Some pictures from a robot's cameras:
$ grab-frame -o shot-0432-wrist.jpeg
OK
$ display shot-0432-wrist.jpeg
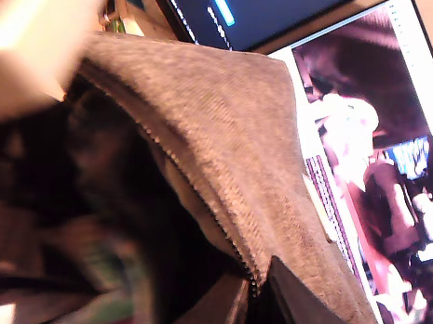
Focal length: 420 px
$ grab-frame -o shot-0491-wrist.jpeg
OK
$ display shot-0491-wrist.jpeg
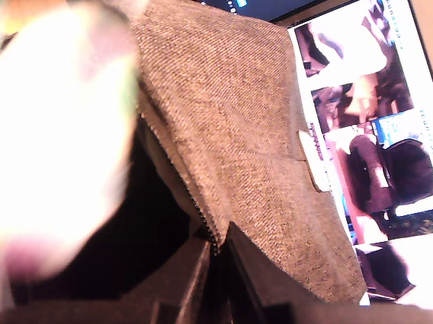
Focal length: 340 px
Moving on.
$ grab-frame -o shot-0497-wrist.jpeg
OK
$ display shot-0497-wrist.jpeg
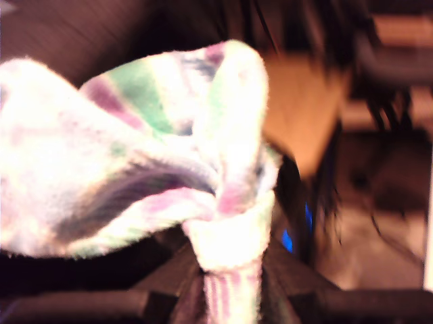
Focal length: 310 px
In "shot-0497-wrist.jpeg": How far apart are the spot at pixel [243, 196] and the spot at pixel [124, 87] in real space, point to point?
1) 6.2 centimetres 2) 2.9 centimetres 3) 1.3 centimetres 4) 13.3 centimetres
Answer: 1
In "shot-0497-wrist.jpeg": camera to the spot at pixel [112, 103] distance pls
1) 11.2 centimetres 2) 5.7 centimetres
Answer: 1
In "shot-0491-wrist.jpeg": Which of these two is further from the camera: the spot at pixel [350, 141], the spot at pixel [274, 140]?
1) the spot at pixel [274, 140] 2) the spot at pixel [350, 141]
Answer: 2
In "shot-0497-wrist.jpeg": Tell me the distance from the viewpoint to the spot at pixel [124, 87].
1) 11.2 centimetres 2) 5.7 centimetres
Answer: 1
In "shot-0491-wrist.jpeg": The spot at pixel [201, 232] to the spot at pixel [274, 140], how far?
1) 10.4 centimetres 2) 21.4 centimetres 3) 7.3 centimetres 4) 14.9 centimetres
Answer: 3
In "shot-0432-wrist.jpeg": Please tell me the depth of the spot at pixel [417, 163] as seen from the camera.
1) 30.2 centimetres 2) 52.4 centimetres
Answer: 2
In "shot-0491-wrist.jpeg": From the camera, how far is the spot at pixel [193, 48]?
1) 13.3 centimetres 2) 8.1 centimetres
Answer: 1
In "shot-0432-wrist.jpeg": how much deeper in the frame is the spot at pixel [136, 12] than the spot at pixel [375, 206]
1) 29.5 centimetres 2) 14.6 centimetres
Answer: 2
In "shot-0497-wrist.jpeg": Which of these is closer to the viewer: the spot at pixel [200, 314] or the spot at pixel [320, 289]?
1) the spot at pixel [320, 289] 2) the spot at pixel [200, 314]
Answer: 1
